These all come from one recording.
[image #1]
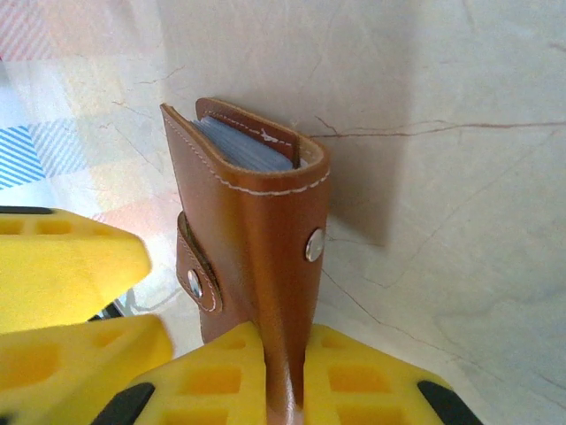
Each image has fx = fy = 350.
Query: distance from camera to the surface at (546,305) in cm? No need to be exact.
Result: 6 cm
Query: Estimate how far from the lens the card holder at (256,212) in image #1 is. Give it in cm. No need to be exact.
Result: 6 cm
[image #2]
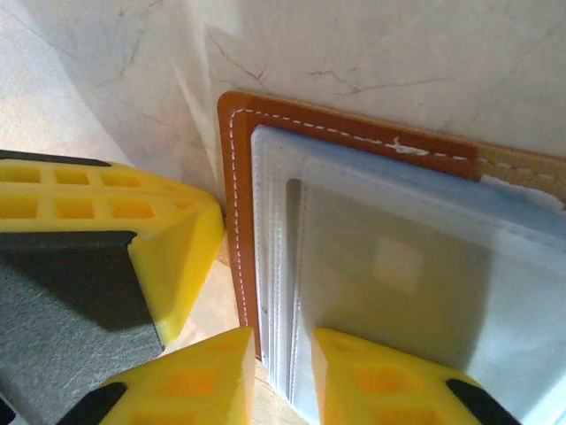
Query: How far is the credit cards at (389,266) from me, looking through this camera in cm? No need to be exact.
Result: 7 cm
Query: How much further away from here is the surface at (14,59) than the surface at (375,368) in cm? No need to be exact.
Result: 8 cm
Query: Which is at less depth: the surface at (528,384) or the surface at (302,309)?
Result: the surface at (528,384)
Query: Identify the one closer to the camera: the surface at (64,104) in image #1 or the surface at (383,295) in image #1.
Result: the surface at (383,295) in image #1
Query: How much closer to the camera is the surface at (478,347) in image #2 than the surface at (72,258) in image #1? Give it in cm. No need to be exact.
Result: 5 cm
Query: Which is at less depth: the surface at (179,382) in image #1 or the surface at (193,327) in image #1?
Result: the surface at (179,382) in image #1
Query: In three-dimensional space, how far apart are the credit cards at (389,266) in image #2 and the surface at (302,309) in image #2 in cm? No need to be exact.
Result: 3 cm
